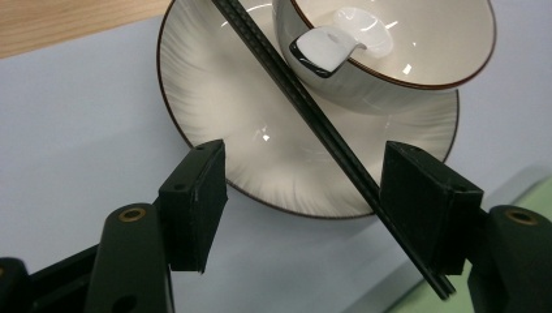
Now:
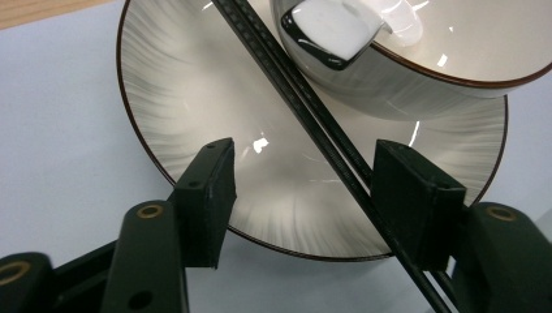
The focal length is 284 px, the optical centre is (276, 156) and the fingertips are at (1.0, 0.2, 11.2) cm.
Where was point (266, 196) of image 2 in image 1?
[271, 174]
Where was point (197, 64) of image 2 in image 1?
[214, 71]
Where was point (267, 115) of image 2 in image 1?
[270, 111]
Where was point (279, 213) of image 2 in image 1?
[282, 186]
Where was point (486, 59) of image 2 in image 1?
[440, 65]
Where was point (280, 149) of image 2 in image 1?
[281, 139]
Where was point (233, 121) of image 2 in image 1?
[243, 116]
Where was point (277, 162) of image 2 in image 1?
[280, 147]
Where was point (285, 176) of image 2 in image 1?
[286, 159]
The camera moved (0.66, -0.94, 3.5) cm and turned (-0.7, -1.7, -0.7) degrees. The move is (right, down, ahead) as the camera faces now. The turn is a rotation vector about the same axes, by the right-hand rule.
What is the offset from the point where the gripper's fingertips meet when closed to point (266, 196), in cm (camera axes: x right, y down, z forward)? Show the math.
In image 1: (271, 174)
Lens distortion: small
With the camera's turn undone = (271, 174) rotated by (0.7, 1.7, 0.7) degrees = (279, 171)
Shift in y = 171 − 196 = -25 px
Pixels from centre = 171 − 156 = 15 px
Depth = (focal length × move down − pixels from centre × move ahead) / shift = (284 × (-0.94) − 15 × 3.5) / (-25) = (-266.96 − 52.5) / (-25) = -319.46 / (-25) = 12.8 cm
Right of the camera = (x − centre x) × depth / focal length = (266 − 276) × 12.8 / 284 = -0.5 cm
Down from the camera = (y − centre y) × depth / focal length = (196 − 156) × 12.8 / 284 = 1.8 cm
From the fingertips = (right, down, depth) − fingertips = (-0.5, 1.8, 12.8) − (1.0, 0.2, 11.2) = (-1.5, 1.6, 1.6) cm
Between the fingers? no
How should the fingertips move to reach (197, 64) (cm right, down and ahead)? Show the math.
In image 1: (214, 71)
Lens distortion: small
With the camera's turn undone = (214, 71) rotated by (0.7, 1.7, 0.7) degrees = (224, 67)
Shift in x = 224 − 197 = 27 px
Pixels from centre = 224 − 276 = -52 px
Depth = (focal length × move right − pixels from centre × move ahead) / shift = (284 × 0.66 − (-52) × 3.5) / 27 = (187.44 − (-182)) / 27 = 369.44 / 27 = 13.7 cm
Right of the camera = (x − centre x) × depth / focal length = (197 − 276) × 13.7 / 284 = -3.8 cm
Down from the camera = (y − centre y) × depth / focal length = (64 − 156) × 13.7 / 284 = -4.4 cm
From the fingertips = (right, down, depth) − fingertips = (-3.8, -4.4, 13.7) − (1.0, 0.2, 11.2) = (-4.8, -4.6, 2.5) cm
Between the fingers? no
